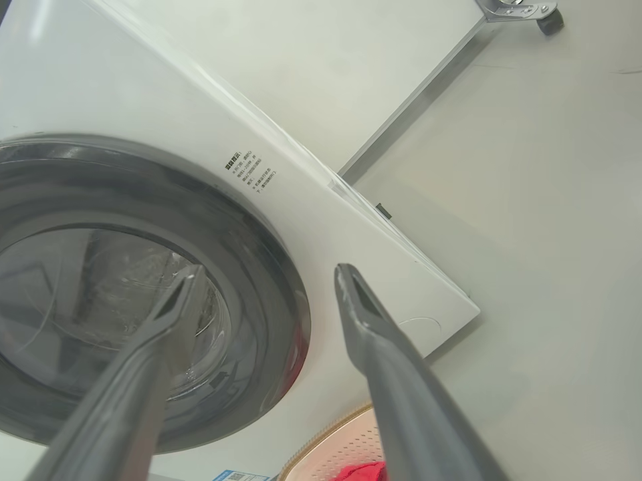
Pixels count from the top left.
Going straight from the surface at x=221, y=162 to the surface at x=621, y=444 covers 21 inches.
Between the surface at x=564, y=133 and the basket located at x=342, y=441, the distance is 27 inches.
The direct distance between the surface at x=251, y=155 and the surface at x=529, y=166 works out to 23 inches.
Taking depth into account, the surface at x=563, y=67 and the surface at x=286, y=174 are 28 inches apart.
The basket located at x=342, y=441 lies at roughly 19 inches from the camera.
